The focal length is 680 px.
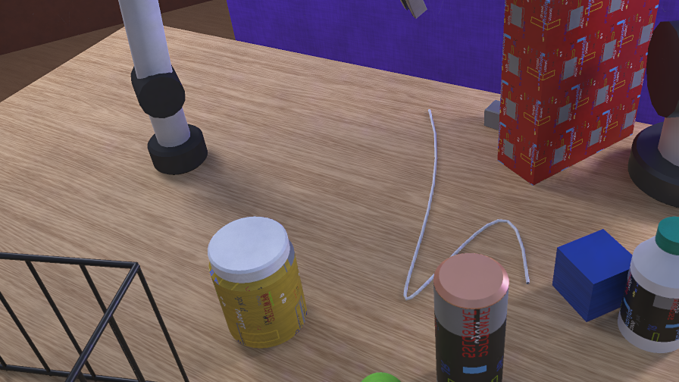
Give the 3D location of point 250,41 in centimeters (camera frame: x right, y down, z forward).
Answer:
(-19.3, -32.4, 146.2)

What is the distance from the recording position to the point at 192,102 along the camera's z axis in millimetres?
970

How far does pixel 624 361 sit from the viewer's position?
56.7 cm

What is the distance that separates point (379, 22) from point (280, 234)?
764mm

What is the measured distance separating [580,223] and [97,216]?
1.780ft

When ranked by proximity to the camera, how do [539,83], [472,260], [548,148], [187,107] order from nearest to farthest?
1. [472,260]
2. [539,83]
3. [548,148]
4. [187,107]

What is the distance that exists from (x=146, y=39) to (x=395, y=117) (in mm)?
326

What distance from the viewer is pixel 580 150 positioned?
76.1 cm

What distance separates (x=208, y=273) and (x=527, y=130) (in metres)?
0.367

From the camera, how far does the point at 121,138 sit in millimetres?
919

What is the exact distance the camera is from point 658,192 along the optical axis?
0.699 m

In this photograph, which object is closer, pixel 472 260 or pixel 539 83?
pixel 472 260

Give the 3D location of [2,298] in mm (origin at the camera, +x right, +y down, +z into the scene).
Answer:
(-276, 88, 554)

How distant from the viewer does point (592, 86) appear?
0.709 metres

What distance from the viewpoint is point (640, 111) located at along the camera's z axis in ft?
3.550

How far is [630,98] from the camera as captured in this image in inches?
29.84

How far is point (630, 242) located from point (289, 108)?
471 mm

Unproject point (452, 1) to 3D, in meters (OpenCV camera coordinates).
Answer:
(0.192, -0.320, 1.143)

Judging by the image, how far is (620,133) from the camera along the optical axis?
785mm

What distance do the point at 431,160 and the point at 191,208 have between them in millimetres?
289

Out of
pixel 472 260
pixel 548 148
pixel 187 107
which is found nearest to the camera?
pixel 472 260
